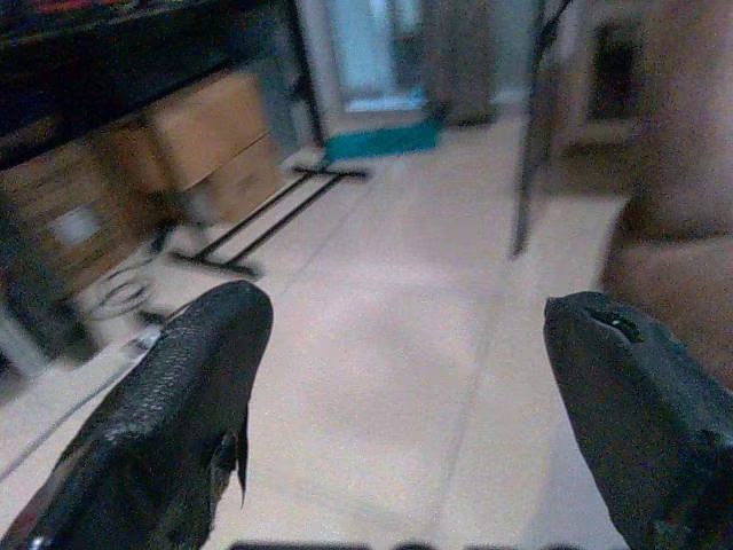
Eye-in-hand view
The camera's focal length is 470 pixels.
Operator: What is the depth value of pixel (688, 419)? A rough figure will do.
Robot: approx. 6 centimetres
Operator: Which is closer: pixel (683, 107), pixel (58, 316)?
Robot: pixel (683, 107)
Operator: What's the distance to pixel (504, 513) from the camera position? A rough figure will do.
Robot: approx. 70 centimetres
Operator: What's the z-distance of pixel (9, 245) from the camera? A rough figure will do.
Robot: approx. 95 centimetres
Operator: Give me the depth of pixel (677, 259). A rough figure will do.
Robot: approx. 54 centimetres
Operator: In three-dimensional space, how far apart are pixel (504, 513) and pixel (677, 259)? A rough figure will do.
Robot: approx. 44 centimetres
